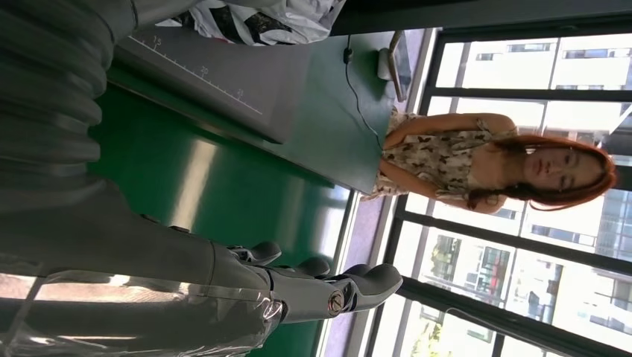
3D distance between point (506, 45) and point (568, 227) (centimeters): 159.2
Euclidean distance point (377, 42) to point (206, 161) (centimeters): 40.3
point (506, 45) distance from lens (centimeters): 274.9
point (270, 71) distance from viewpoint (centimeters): 35.1
